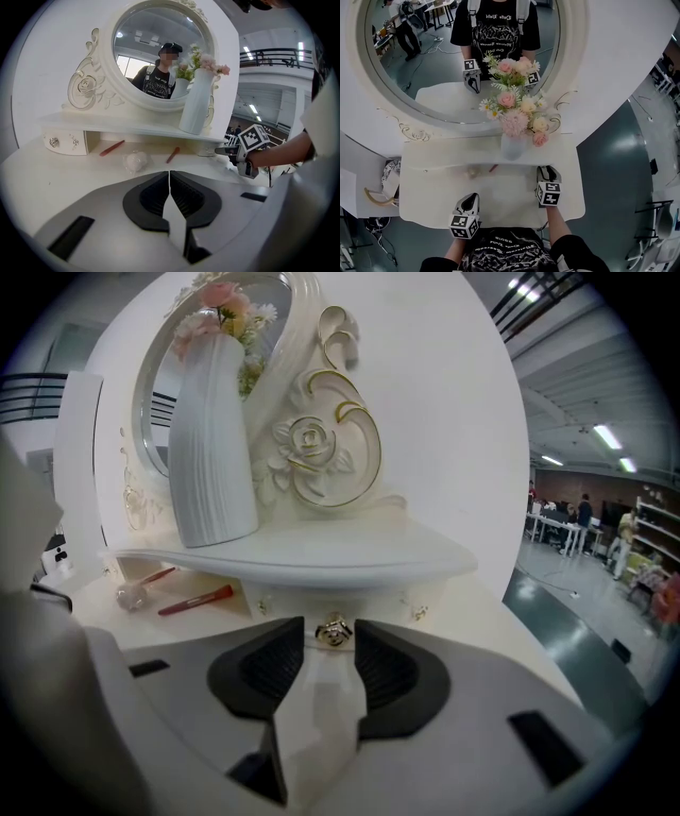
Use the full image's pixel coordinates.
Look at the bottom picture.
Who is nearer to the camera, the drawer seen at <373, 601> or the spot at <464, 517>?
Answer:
the drawer seen at <373, 601>
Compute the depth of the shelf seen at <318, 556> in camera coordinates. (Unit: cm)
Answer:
approximately 9.9 cm
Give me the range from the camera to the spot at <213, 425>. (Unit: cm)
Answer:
approximately 10.4 cm
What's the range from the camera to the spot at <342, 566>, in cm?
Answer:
approximately 8.7 cm
